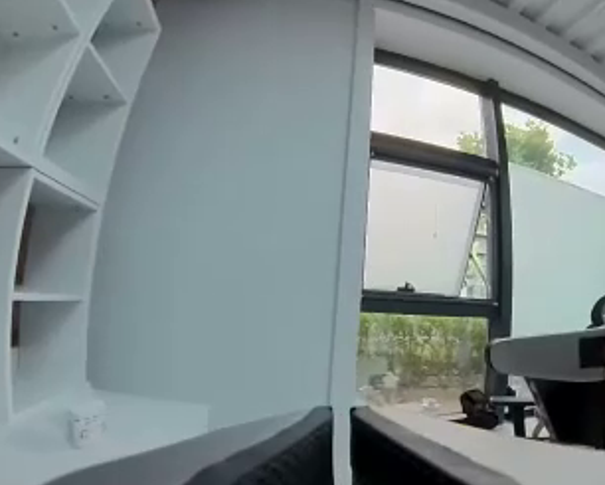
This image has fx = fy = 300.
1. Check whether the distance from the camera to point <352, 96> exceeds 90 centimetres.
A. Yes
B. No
A. Yes
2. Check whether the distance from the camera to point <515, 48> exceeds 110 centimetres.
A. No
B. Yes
B. Yes
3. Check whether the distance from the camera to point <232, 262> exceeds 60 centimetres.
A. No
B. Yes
B. Yes
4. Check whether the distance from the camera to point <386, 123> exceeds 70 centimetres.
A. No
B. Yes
B. Yes
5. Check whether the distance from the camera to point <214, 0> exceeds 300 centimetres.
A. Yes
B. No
B. No
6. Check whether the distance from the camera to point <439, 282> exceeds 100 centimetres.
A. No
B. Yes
B. Yes
